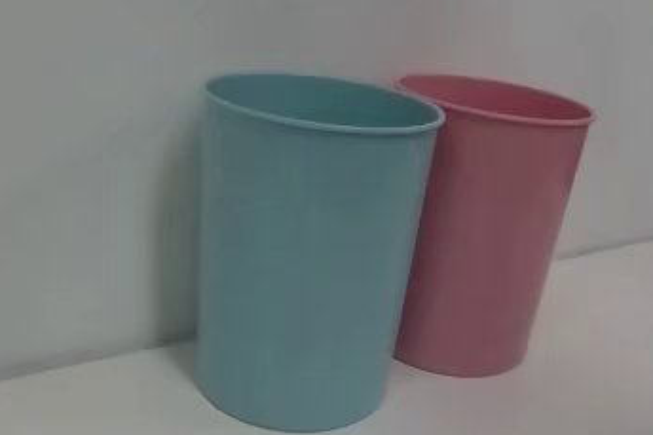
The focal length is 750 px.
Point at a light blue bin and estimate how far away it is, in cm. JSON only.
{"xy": [308, 219], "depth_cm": 44.2}
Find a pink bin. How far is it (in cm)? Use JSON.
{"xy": [500, 181], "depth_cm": 53.7}
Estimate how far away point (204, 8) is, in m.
0.510
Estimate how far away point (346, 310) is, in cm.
47.5
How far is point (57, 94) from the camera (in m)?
0.474
